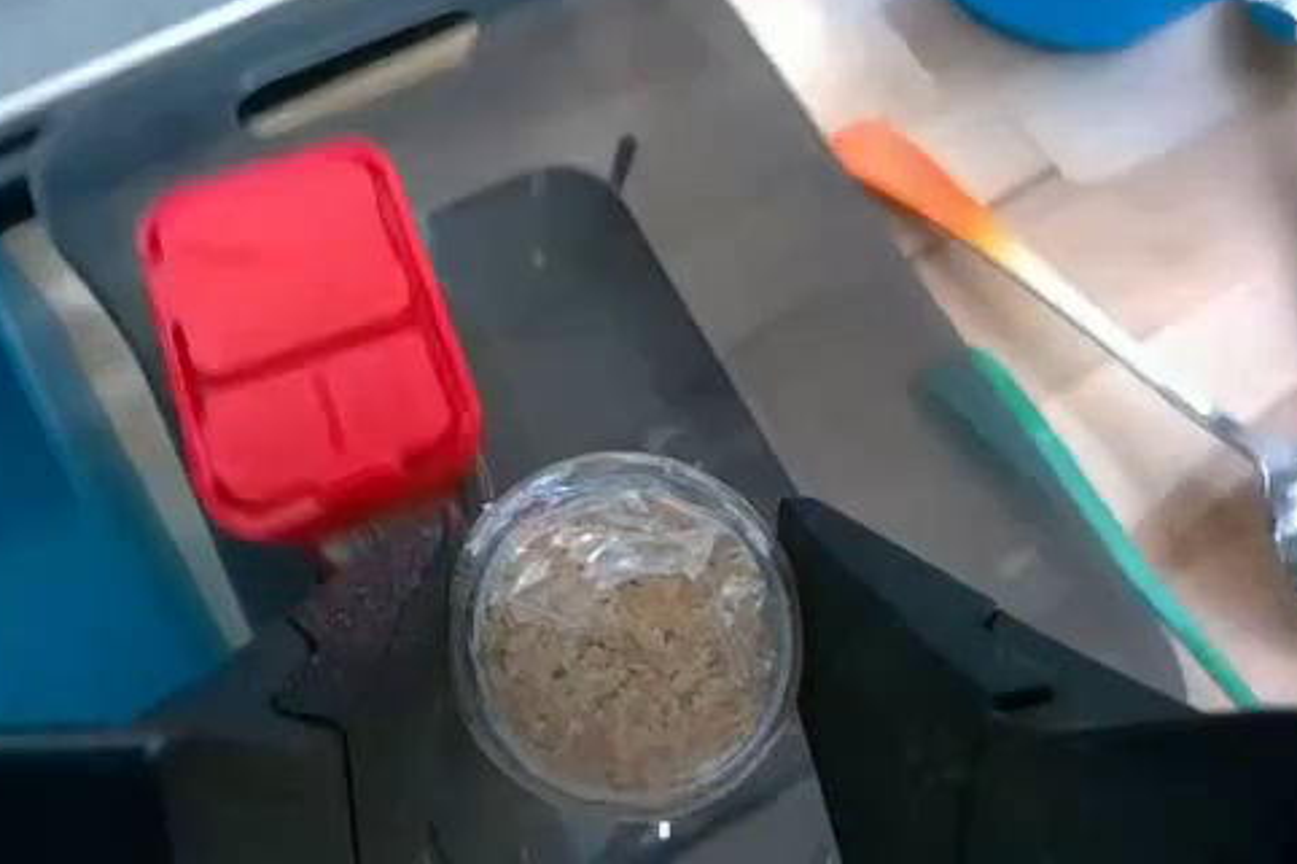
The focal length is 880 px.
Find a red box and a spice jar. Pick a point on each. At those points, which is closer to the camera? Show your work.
Red box: pixel (310, 372), depth ≈ 14.1 cm
Spice jar: pixel (628, 628), depth ≈ 8.6 cm
Comparison: 8.6 < 14.1
Answer: spice jar
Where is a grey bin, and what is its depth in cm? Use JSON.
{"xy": [735, 192], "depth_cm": 25.4}
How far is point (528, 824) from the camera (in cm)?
19.8
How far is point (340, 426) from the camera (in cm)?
14.0
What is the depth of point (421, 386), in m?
0.14
